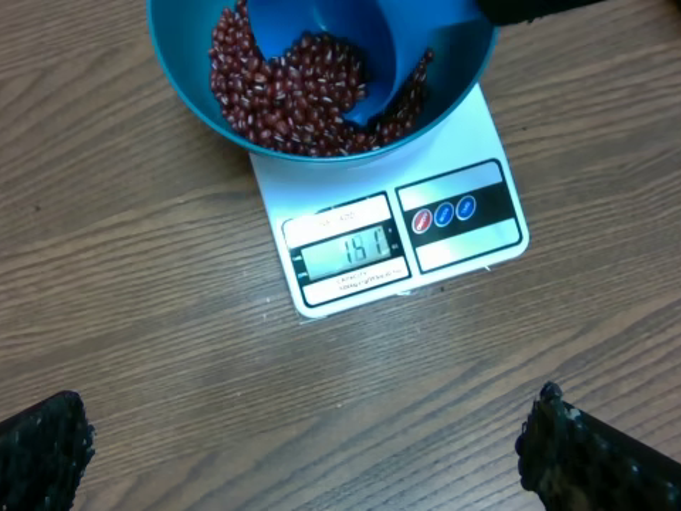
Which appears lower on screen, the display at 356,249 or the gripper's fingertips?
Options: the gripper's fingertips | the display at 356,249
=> the gripper's fingertips
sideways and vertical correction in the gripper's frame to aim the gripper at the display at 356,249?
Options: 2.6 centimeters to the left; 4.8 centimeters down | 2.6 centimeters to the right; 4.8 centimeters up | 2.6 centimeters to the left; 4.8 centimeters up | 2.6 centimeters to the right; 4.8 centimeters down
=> 2.6 centimeters to the right; 4.8 centimeters down
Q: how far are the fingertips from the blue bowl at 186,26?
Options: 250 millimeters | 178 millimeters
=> 250 millimeters
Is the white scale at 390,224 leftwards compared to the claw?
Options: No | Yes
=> No
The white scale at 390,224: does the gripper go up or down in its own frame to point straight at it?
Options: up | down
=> down
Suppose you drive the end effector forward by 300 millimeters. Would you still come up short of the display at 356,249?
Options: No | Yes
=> No
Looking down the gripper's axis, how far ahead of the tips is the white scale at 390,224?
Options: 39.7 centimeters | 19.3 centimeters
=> 19.3 centimeters
